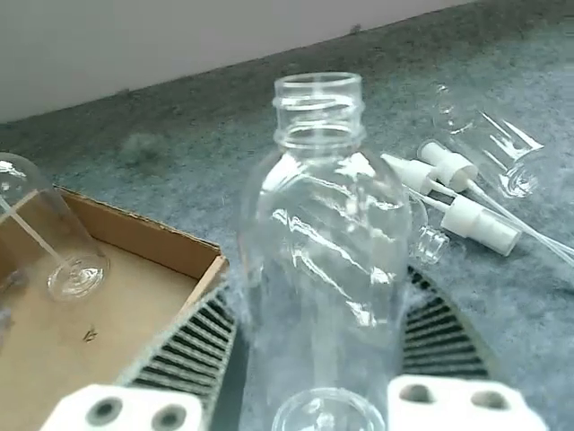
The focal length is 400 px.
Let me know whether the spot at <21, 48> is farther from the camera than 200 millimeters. Yep.
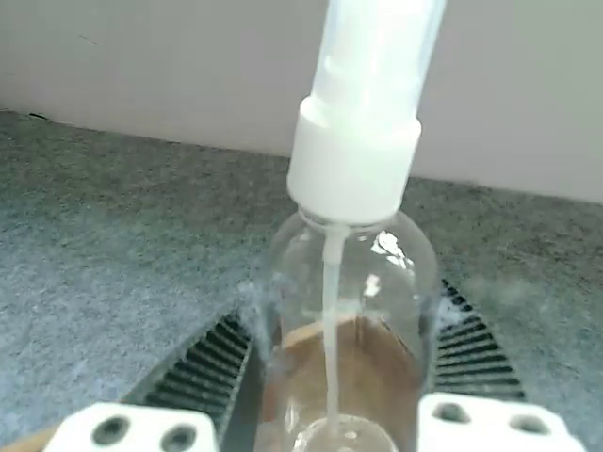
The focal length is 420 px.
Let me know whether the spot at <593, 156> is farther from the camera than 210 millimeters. Yep.
